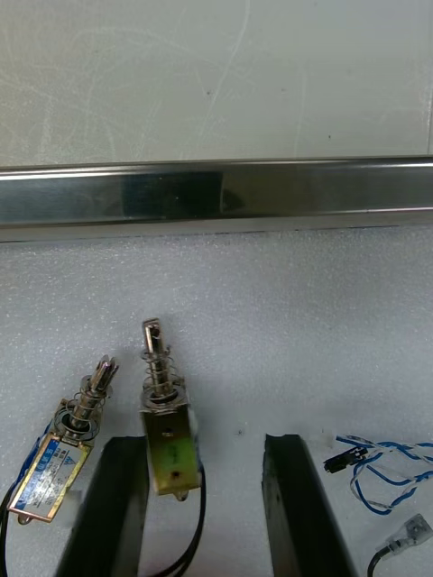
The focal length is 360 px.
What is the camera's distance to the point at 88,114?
9.5 cm

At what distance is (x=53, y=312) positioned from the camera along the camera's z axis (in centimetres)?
10.6

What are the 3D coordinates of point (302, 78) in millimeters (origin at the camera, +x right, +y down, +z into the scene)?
(27, -57, 100)

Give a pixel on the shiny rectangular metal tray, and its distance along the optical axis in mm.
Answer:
(217, 188), 80 mm

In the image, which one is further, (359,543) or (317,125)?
(359,543)

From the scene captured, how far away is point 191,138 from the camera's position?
100mm

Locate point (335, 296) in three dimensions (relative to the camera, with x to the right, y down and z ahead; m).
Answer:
(0.041, 0.005, 0.115)

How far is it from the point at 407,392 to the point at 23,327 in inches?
5.20

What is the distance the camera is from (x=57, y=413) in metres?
0.107

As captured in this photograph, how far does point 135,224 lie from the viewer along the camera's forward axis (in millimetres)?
82

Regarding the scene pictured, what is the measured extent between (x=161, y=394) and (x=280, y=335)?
0.042m

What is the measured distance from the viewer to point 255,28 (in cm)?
9.5

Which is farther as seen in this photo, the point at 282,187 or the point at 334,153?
the point at 334,153

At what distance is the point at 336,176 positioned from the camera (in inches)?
3.15

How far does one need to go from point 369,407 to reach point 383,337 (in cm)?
2.7

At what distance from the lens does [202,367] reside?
0.116 metres

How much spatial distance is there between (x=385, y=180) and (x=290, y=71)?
0.144 feet

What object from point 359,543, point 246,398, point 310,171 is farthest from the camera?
point 359,543
